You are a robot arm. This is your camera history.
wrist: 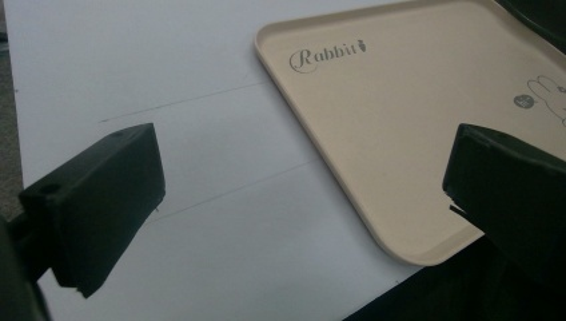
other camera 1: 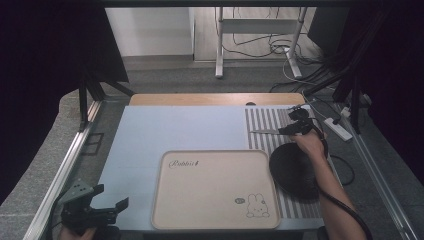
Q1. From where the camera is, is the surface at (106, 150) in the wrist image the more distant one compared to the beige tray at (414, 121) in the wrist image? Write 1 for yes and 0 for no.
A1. 0

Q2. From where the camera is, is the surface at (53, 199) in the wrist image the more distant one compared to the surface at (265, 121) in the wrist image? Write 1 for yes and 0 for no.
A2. 0

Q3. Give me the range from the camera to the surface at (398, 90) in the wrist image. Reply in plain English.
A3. The surface at (398, 90) in the wrist image lies at roughly 11.5 in from the camera.

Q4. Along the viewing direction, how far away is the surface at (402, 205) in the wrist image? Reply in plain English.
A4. Judging by eye, the surface at (402, 205) in the wrist image is 8.9 in from the camera.

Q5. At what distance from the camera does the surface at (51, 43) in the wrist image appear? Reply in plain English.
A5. The surface at (51, 43) in the wrist image has a depth from the camera of 9.8 in.

